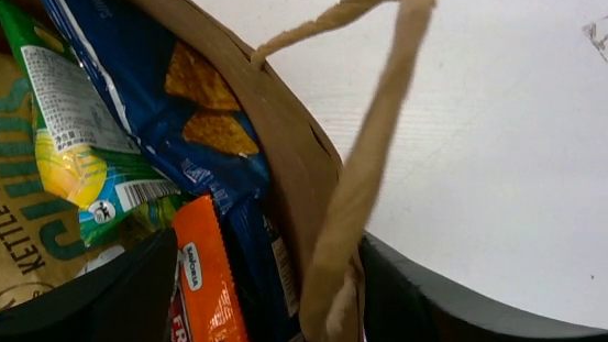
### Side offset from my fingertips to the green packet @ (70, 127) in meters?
left 0.087

